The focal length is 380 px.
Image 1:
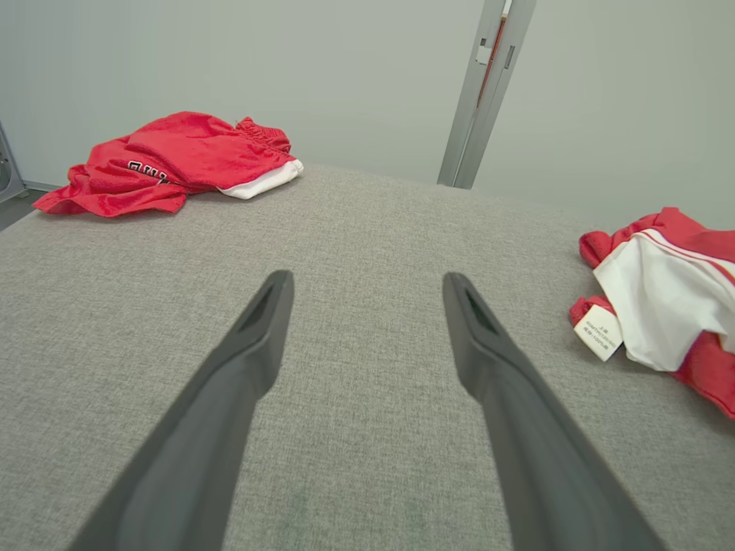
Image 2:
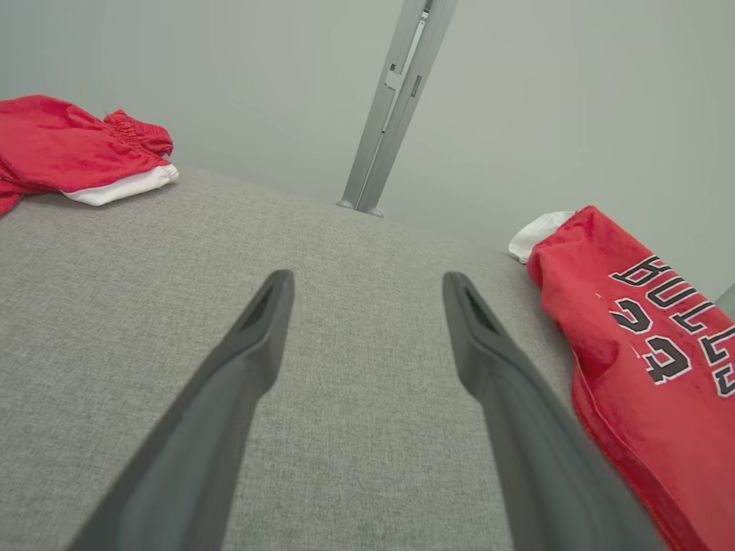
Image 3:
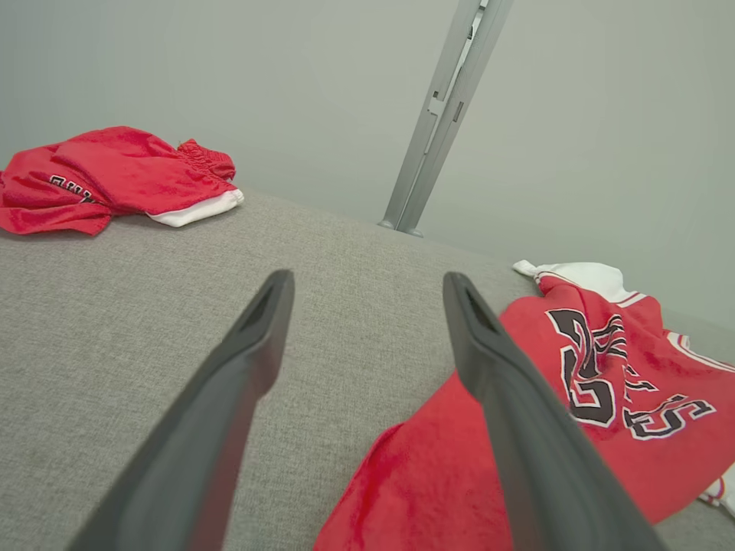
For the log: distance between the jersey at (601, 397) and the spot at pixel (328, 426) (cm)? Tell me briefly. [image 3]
roughly 20.0 cm
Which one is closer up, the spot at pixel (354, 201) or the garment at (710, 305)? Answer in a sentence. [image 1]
That would be the garment at (710, 305).
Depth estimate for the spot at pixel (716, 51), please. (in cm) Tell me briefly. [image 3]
About 59.2 cm.
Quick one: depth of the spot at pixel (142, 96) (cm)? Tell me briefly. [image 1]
Roughly 70.3 cm from the viewpoint.
